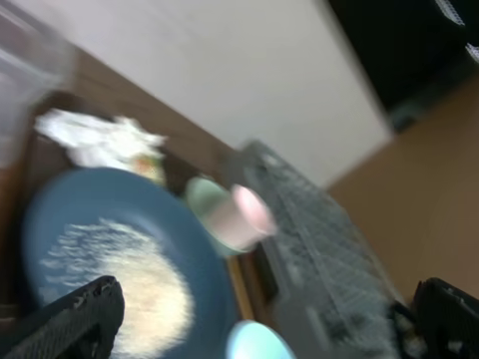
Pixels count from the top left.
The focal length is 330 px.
from the fingertips, is the white tissue at x=103, y=144 under 71 centimeters away
[A] Yes
[B] No
A

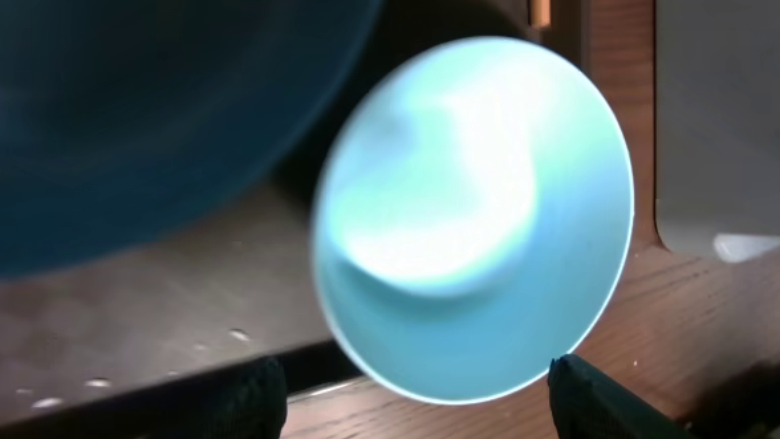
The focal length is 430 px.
from the fingertips, is the light-blue bowl at x=454, y=349 under 10 centimeters away
[A] Yes
[B] No
A

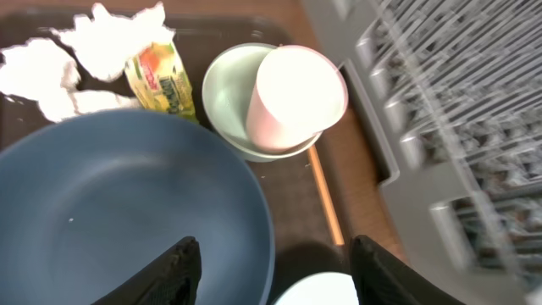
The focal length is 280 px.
from the fingertips, is the white tissue at x=38, y=69 under 10 centimeters away
[A] Yes
[B] No
B

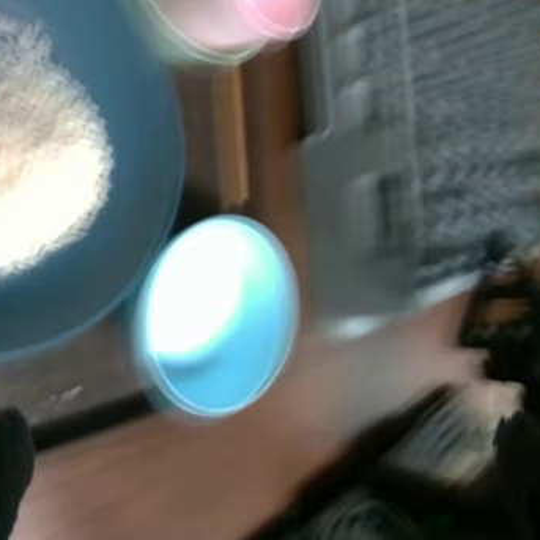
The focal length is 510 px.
from the fingertips, is the light-blue bowl at x=216, y=309 under 36 centimeters away
[A] Yes
[B] No
A

